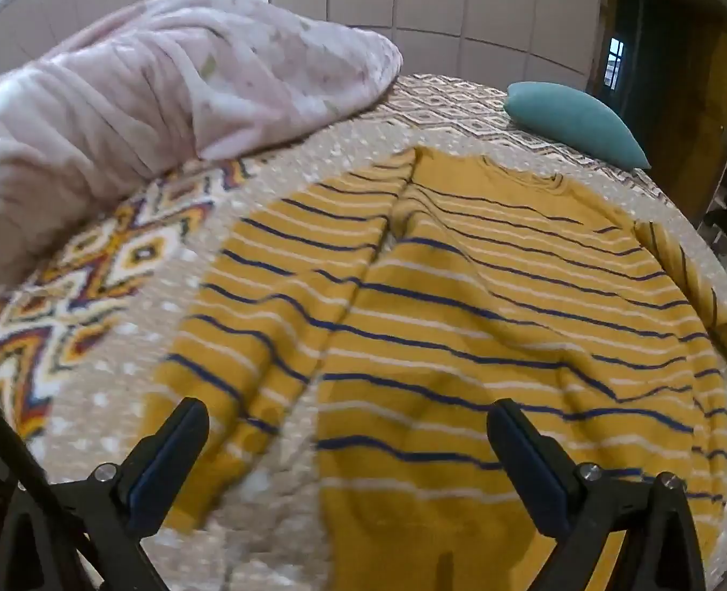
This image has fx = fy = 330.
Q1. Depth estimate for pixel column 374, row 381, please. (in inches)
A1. That's 7.8 inches.

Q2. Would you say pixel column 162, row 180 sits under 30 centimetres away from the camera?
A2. no

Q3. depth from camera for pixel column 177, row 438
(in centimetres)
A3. Estimated at 7.8 centimetres.

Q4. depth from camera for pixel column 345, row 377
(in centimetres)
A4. Estimated at 20.1 centimetres.

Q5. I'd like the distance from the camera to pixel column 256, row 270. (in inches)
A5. I'd estimate 10.5 inches.

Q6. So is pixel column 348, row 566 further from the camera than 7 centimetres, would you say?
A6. yes

